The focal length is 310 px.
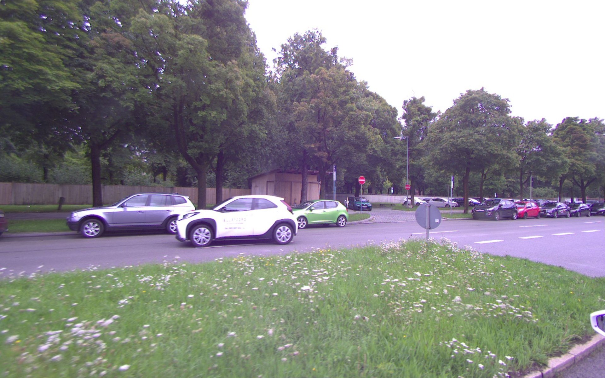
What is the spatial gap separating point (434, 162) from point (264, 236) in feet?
76.7

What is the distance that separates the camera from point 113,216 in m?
11.4

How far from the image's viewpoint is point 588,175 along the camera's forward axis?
4183 cm

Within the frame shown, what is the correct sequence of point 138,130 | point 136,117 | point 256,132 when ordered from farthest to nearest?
point 138,130
point 136,117
point 256,132

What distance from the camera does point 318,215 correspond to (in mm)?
16032

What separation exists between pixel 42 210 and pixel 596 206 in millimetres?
51730

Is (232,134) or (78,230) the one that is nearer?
(78,230)

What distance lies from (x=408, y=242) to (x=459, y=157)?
78.9 feet

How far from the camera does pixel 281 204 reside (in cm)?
1088

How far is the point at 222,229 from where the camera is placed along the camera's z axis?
30.1ft

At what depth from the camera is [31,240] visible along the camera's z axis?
9.71m

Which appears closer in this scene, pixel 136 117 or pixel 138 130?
pixel 136 117

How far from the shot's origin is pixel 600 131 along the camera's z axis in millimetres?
39361

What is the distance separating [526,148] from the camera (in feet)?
99.7

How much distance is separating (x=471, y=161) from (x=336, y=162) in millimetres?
14548

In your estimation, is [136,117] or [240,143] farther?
[240,143]

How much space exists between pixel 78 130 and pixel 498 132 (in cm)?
3054

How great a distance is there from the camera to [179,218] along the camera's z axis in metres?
12.5

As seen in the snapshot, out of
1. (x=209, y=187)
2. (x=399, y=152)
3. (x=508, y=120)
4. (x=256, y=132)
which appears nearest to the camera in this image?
(x=256, y=132)

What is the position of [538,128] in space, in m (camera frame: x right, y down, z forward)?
(23.21, -5.97, 30.76)

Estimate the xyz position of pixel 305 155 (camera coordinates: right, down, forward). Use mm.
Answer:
(57, -3155, 28100)

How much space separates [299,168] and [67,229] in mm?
19882

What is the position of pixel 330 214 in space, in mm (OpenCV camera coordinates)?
(1328, 1163, 16327)
